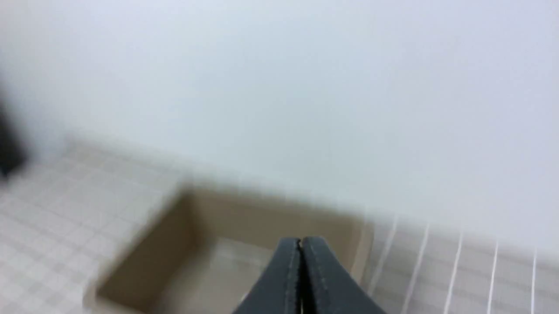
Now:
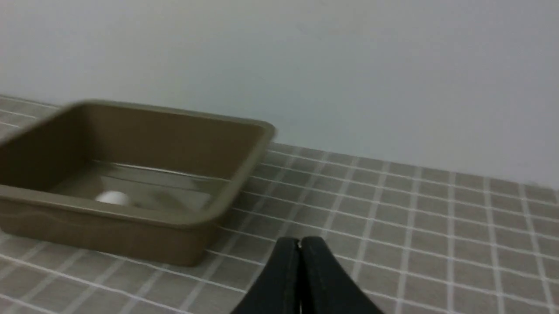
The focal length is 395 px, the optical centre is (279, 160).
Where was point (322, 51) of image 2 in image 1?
[422, 142]
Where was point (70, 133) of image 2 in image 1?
[181, 222]
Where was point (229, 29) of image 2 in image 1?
[324, 116]
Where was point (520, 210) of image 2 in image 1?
out of view
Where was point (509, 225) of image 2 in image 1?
out of view
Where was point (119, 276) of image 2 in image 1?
out of view
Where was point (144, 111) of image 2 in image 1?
[246, 204]
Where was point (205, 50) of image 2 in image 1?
[300, 132]
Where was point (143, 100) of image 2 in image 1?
[240, 169]
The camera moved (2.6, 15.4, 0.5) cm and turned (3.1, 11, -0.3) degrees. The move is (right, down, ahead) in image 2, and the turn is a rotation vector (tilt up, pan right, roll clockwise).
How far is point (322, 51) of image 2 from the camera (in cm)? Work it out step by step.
Match in image 1: (422, 142)
Lens distortion: small
Without the rotation = (422, 142) rotated by (-3.1, -11, 0.3) degrees = (341, 164)
Disparity in y = 164 − 51 = 113 px
Pixels from centre = 164 − 160 = 4 px
Depth = (focal length × move down − pixels from centre × move ahead) / disparity = (395 × 15.4 − 4 × 0.5) / 113 = (6083 − 2) / 113 = 6081 / 113 = 53.8 cm
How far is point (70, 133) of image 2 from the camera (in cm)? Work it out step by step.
Match in image 1: (181, 222)
Lens distortion: small
Without the rotation = (181, 222) rotated by (-3.1, -11, 0.3) degrees = (93, 249)
Disparity in y = 249 − 133 = 116 px
Pixels from centre = 249 − 160 = 89 px
Depth = (focal length × move down − pixels from centre × move ahead) / disparity = (395 × 15.4 − 89 × 0.5) / 116 = (6083 − 44.5) / 116 = 6038.5 / 116 = 52.1 cm
